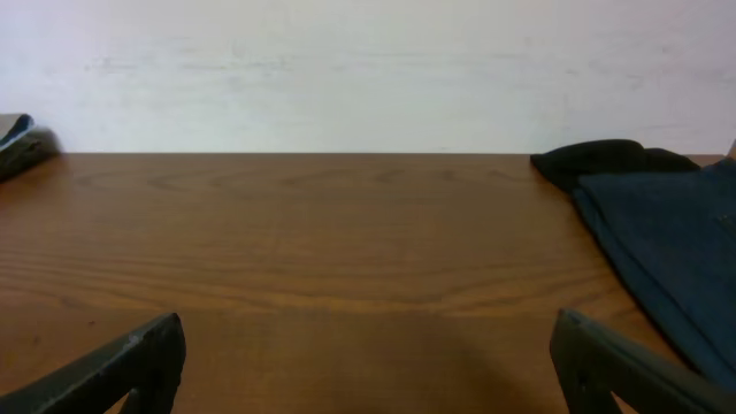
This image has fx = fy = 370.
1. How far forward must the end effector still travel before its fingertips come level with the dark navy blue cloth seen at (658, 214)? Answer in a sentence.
That'd be 27.3 centimeters.
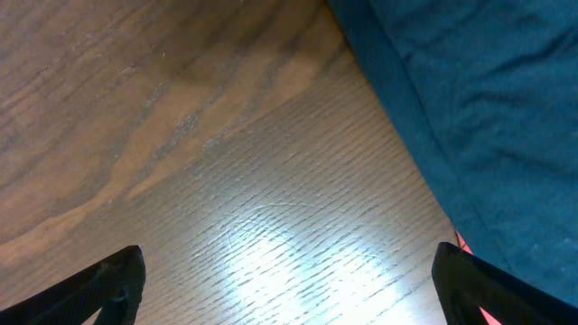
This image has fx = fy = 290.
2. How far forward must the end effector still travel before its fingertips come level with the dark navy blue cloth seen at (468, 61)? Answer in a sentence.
That'd be 9.7 centimeters.
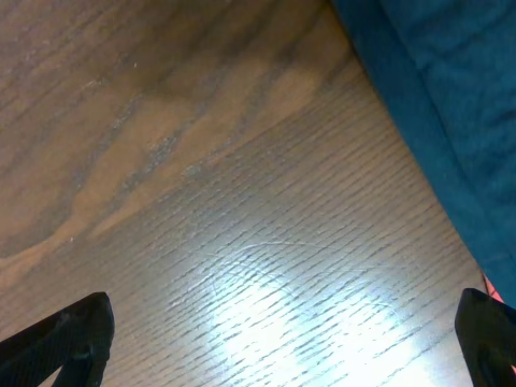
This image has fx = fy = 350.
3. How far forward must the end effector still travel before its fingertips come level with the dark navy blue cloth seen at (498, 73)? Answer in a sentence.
That'd be 9.7 centimeters.
